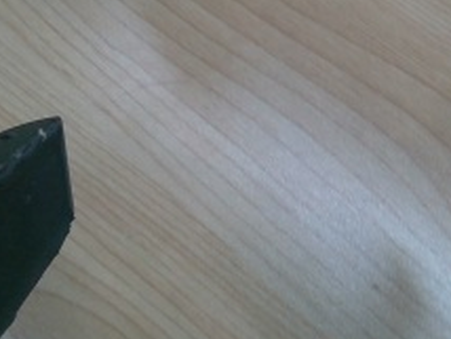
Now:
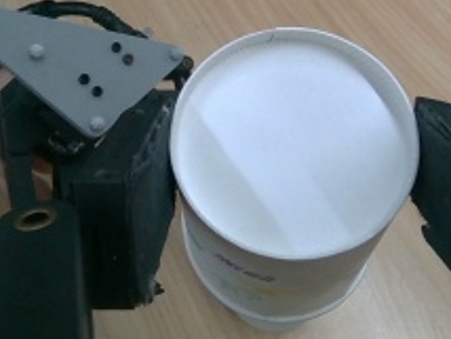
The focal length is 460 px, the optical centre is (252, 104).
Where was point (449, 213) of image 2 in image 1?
on the gripper
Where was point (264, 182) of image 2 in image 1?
out of view
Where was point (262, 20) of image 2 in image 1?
out of view
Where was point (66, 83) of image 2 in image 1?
out of view
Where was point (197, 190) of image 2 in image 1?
moved
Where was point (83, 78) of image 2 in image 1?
out of view
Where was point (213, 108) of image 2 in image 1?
moved
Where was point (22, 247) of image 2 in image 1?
on the gripper
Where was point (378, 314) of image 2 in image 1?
out of view
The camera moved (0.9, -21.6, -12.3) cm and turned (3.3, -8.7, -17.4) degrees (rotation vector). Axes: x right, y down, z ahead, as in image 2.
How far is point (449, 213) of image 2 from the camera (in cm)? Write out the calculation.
Match in image 1: it moves with the camera, so can't triangulate
Depth by eye: about 8.4 cm
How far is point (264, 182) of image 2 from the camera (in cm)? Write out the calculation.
Match in image 1: out of view, so can't triangulate
Depth by eye: about 8.8 cm
